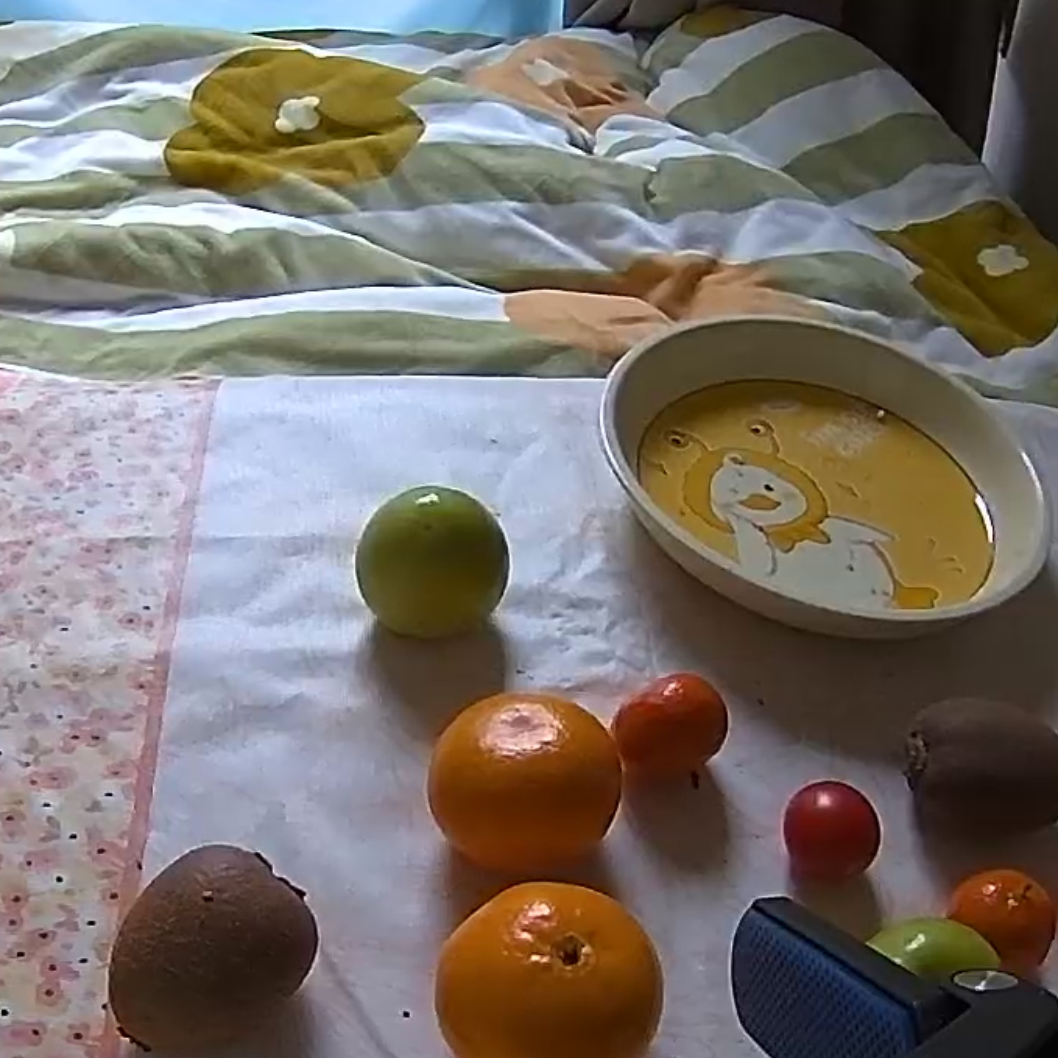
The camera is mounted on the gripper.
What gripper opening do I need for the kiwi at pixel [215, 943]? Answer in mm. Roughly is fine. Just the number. 62
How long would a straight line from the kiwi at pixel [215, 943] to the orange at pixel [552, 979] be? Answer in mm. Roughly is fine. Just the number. 90
